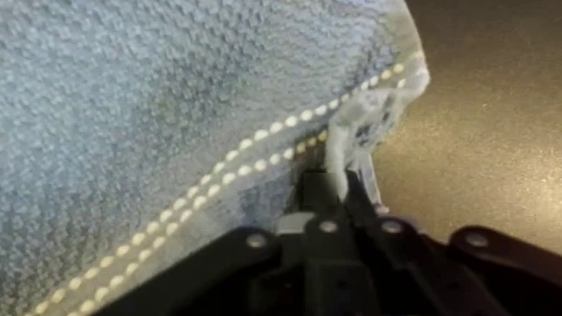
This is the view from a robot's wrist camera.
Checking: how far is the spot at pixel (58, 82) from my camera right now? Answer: 5.4 in
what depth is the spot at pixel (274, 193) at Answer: 6.7 in
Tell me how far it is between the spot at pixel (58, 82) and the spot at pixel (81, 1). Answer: 0.9 in
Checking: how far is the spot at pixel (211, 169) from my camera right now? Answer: 6.5 in
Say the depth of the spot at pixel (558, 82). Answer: 12.6 in
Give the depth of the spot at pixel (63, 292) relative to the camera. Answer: 5.7 in
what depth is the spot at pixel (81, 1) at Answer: 5.5 in
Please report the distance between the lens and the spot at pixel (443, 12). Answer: 10.0 in
